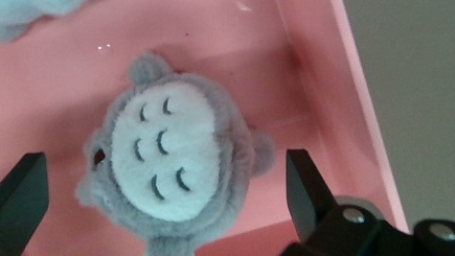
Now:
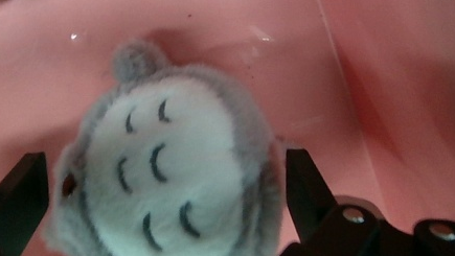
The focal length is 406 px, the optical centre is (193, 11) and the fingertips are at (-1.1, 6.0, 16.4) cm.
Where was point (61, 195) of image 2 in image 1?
[93, 164]
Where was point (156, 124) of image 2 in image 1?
[161, 116]
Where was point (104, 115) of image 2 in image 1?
[124, 108]
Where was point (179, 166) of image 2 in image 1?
[176, 144]
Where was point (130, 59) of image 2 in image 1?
[142, 67]
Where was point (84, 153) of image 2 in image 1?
[110, 134]
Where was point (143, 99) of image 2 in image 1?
[152, 98]
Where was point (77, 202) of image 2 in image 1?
[106, 167]
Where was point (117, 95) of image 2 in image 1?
[133, 94]
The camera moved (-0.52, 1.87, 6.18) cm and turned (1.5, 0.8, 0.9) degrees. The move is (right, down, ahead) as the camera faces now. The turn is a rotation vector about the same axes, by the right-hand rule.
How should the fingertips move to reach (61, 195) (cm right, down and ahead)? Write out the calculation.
Match in image 1: (93, 164)
Lens distortion: small
Without the rotation = (93, 164) rotated by (-1.5, -0.8, -0.9) degrees = (88, 178)
Disparity in x = 88 − 61 = 27 px
Pixels from centre = 88 − 193 = -105 px
Depth = (focal length × move right − pixels from centre × move ahead) ÷ disparity = (406 × (-0.52) − (-105) × 6.18) ÷ 27 = (-211.12 − (-648.9)) ÷ 27 = 437.78 ÷ 27 = 16.2 cm
Right of the camera ≈ -5.3 cm
Down from the camera ≈ 7.5 cm
From the fingertips = (right, down, depth) − fingertips = (-5.3, 7.5, 16.2) − (-1.1, 6.0, 16.4) = (-4.2, 1.5, -0.2) cm
Would the fingertips close on that exact spot? maybe
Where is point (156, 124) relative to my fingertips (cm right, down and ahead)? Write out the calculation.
Match in image 1: (161, 116)
Lens distortion: small
Without the rotation = (161, 116) rotated by (-1.5, -0.8, -0.9) degrees = (157, 128)
Disparity in y = 128 − 124 = 4 px, too small to triangulate
Depth ≈ 14.4 cm
Right of the camera = (x − centre x) × depth ÷ focal length = (156 − 193) × 14.4 ÷ 406 = -1.3 cm
Down from the camera = (y − centre y) × depth ÷ focal length = (124 − 11) × 14.4 ÷ 406 = 4.0 cm
From the fingertips = (right, down, depth) − fingertips = (-1.3, 4.0, 14.4) − (-1.1, 6.0, 16.4) = (-0.2, -2.0, -2.0) cm
Would the fingertips close on that exact spot? no
